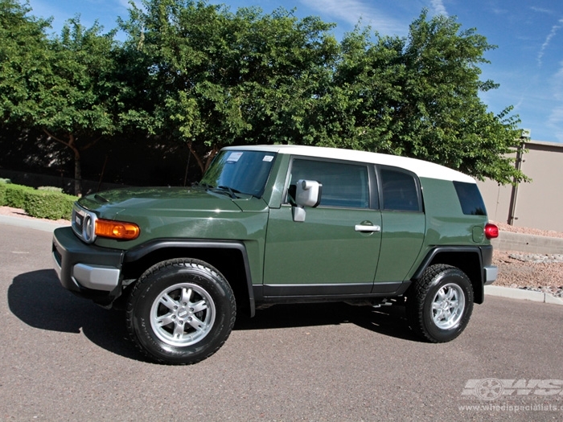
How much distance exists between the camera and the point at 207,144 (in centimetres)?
1367

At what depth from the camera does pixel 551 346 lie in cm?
564

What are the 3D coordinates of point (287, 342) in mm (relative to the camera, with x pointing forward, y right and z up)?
(5023, 59, -1282)

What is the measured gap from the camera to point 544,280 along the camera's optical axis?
31.5 feet

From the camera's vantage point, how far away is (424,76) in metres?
12.5

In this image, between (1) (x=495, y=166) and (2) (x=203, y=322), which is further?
(1) (x=495, y=166)

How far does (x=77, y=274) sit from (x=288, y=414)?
193cm

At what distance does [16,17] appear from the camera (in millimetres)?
17682

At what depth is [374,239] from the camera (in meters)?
4.91

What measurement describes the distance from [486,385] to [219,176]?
3140 mm

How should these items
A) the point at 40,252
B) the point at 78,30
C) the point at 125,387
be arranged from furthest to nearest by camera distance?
the point at 78,30
the point at 40,252
the point at 125,387

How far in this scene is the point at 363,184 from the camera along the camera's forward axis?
198 inches

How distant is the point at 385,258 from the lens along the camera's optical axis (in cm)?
502

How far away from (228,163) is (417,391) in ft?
9.23

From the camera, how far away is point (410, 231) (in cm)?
511

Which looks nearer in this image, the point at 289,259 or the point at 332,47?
the point at 289,259

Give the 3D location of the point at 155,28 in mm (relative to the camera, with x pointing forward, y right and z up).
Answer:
(13785, -3371, 4892)

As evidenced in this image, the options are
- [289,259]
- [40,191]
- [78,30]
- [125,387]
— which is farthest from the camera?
[78,30]

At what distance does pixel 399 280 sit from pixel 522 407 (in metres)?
1.62

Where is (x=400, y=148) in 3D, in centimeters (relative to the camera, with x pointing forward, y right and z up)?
(1197, 277, 147)

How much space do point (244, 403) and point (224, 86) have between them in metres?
11.1

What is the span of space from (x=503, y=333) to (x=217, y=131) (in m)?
9.13

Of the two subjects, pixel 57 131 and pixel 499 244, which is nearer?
pixel 499 244
